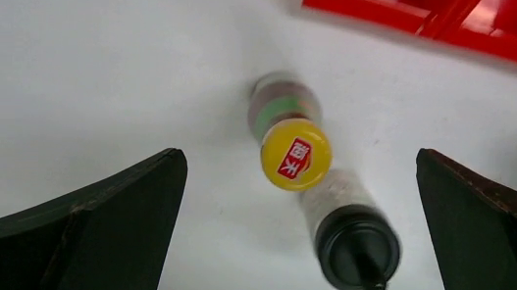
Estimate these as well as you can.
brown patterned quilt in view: false
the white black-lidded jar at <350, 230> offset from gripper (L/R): 3.0 centimetres to the right
